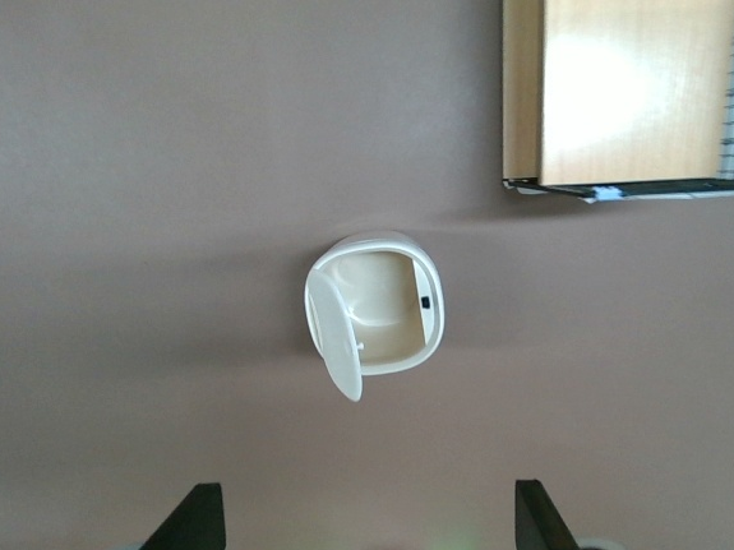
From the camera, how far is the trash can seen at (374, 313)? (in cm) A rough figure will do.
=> It's roughly 57 centimeters from the lens.
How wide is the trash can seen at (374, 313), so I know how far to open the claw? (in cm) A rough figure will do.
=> About 14 centimeters across.
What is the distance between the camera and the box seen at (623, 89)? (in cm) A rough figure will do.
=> 41 centimeters or so.
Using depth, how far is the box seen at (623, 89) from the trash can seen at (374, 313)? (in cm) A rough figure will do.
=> Around 33 centimeters, point to point.
